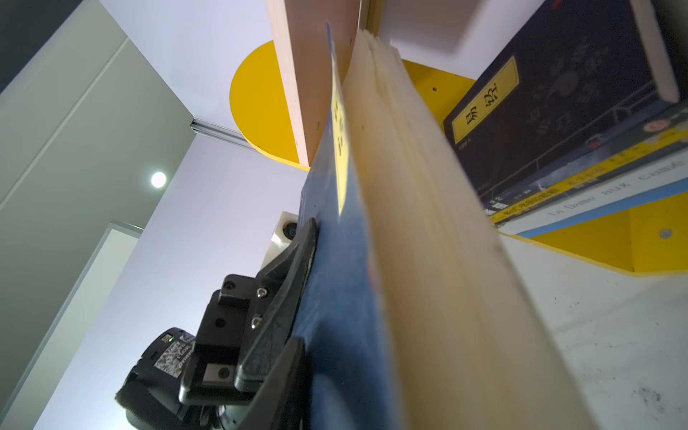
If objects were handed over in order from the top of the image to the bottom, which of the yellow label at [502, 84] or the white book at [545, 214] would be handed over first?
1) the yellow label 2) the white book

1) the yellow label

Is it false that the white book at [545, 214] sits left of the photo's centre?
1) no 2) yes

2) yes

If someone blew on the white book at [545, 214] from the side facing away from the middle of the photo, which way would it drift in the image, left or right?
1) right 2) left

2) left

